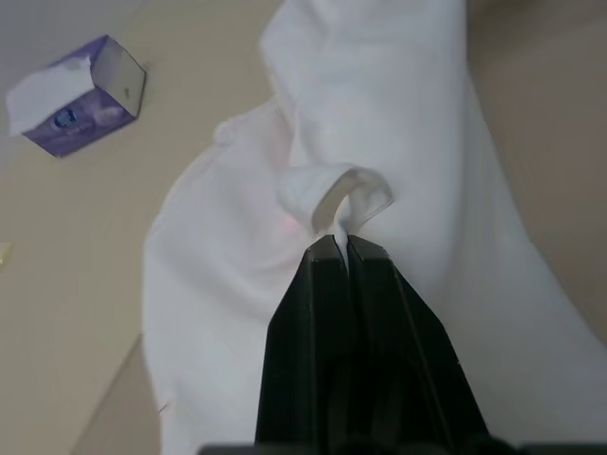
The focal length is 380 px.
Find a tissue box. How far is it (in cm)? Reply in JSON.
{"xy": [85, 95], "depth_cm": 35.7}
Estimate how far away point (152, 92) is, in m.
0.420
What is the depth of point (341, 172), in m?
0.102
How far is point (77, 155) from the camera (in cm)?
41.7
